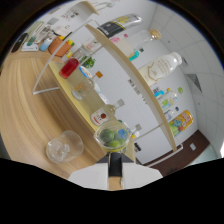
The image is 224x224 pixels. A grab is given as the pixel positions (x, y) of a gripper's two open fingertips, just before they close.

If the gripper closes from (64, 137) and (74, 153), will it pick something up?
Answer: No

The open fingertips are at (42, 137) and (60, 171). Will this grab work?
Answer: No

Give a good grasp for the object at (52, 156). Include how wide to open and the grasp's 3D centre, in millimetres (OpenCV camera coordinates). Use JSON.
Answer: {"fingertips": [[58, 131], [76, 161]], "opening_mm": 85, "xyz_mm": [-108, 81, 176]}

